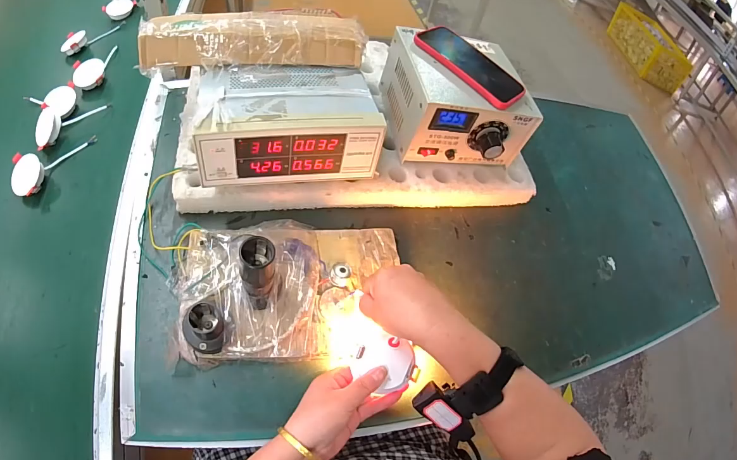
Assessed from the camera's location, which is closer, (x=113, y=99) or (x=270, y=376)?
(x=270, y=376)

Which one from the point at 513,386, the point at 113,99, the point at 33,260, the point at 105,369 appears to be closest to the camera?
the point at 513,386

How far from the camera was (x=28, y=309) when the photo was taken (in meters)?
0.38

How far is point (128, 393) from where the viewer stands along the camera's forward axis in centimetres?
35.7

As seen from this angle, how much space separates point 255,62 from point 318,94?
0.10 m

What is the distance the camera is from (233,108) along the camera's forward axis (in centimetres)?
39.4

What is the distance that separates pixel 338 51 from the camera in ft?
1.54

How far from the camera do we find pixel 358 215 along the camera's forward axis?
1.808 feet

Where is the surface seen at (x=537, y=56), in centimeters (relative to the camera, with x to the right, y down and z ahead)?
(124.5, -119.8, 238.2)

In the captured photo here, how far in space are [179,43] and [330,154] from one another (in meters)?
0.24

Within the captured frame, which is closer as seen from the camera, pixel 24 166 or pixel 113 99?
pixel 24 166

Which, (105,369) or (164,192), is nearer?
(105,369)

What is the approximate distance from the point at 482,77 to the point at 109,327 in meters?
0.60

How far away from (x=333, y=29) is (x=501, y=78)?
24.3cm

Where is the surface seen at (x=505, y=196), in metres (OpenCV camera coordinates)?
(0.218, -0.051, 0.589)

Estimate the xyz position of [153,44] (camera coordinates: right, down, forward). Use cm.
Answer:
(-26.6, -24.1, 39.9)

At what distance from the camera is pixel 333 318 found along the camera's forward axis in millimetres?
446

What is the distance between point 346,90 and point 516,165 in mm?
327

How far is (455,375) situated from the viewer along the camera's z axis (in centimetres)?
33.2

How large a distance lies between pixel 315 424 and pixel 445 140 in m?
0.40

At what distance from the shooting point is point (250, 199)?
491mm

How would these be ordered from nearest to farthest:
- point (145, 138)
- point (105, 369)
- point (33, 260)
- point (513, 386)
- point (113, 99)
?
point (513, 386), point (105, 369), point (33, 260), point (145, 138), point (113, 99)

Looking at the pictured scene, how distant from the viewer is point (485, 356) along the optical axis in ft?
1.06
